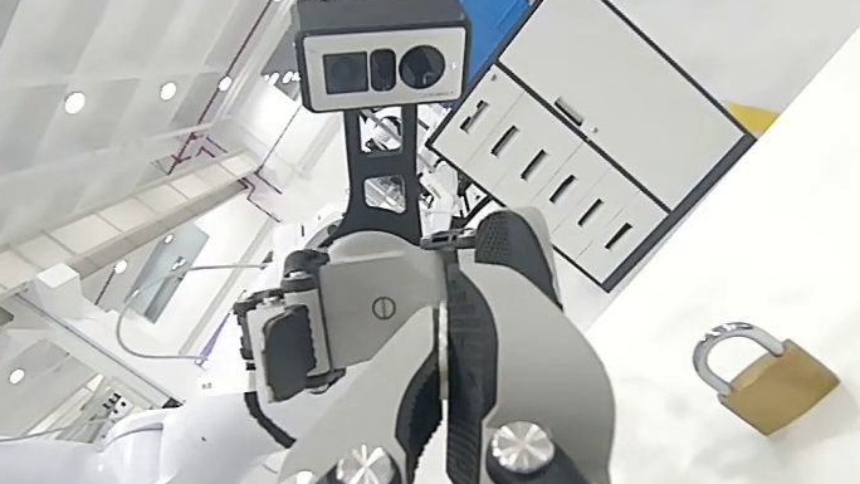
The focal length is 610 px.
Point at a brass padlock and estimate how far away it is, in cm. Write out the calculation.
Location: (785, 384)
Opposite edges: (731, 412), (783, 342)
Size in the image = sqrt((783 - 731)**2 + (412 - 342)**2) = 87 px
Actual size ~ 4.2 cm
Distance from the camera = focal length * actual size / size in the image = 610 * 4.2 / 87 = 29.4 cm
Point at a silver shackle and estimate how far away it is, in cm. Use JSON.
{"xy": [762, 337], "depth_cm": 28.4}
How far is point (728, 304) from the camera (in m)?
0.387
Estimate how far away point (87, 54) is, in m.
4.375
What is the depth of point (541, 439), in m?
0.086
